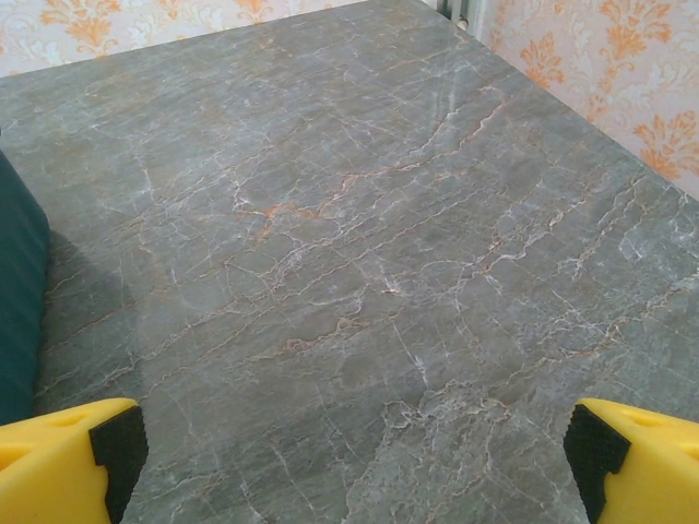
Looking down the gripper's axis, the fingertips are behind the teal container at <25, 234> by 11.0 centimeters.
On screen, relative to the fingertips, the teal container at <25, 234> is higher.
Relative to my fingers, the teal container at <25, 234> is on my left.
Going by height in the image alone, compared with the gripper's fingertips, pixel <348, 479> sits lower.
